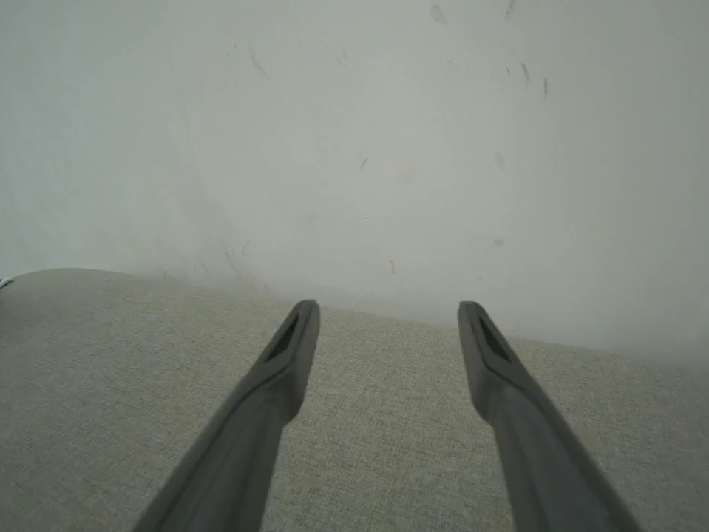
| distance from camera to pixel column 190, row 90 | 45.6 cm. |
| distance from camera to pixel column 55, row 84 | 54.8 cm. |
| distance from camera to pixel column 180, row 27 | 42.1 cm. |
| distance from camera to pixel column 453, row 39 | 31.0 cm. |
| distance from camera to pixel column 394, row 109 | 36.2 cm. |
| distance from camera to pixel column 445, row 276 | 42.9 cm. |
